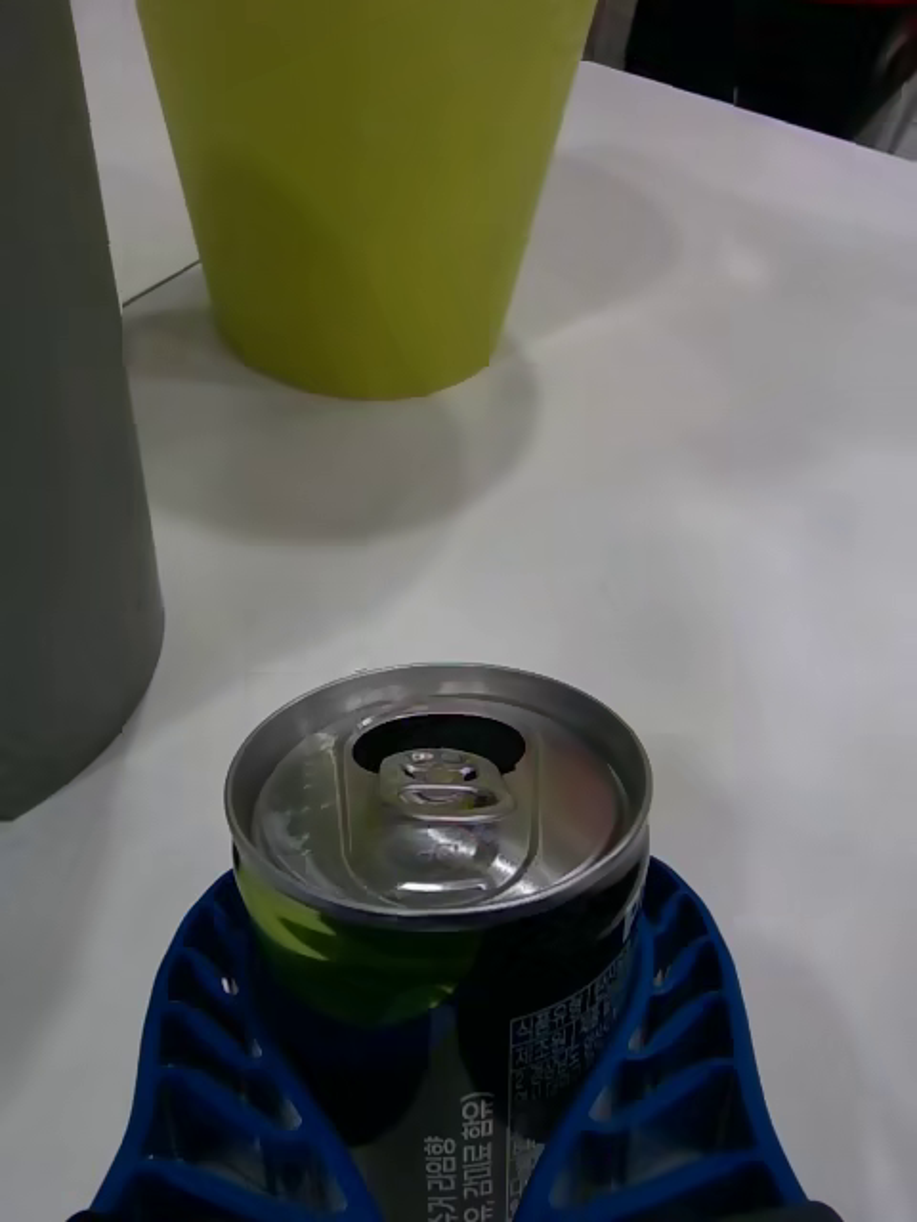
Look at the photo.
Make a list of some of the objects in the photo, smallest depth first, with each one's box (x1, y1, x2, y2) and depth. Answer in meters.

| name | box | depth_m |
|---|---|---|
| gray container | [0, 0, 162, 819] | 0.199 |
| yellow-green cup | [138, 0, 594, 399] | 0.278 |

